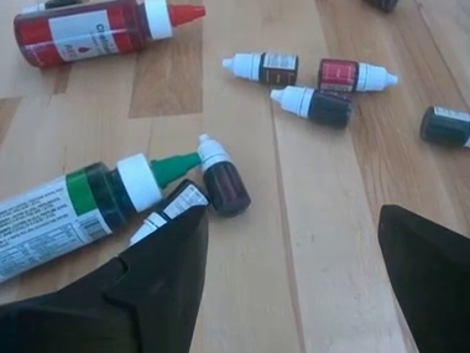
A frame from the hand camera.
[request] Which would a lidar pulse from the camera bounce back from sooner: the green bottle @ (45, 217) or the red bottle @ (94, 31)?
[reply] the green bottle
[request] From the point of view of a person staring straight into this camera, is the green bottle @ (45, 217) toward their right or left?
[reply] right
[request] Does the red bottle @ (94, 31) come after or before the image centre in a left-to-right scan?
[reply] before
